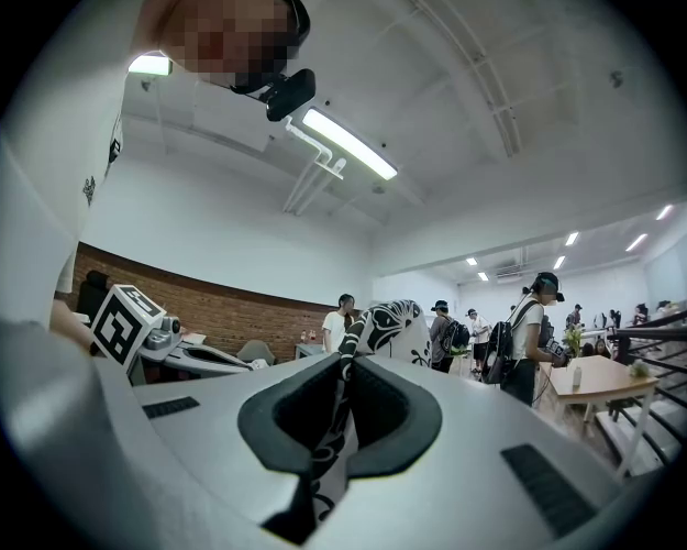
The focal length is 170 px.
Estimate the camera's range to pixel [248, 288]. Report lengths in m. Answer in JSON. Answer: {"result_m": 2.10}
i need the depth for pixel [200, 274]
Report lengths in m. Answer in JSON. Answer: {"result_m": 1.75}
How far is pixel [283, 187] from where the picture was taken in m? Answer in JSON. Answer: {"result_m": 2.52}
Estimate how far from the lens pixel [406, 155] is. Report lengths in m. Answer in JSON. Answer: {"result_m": 1.98}
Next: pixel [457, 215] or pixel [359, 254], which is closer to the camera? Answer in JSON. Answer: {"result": "pixel [457, 215]"}
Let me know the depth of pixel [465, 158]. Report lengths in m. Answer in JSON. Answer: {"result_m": 1.79}
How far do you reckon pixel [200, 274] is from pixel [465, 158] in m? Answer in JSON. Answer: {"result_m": 4.02}
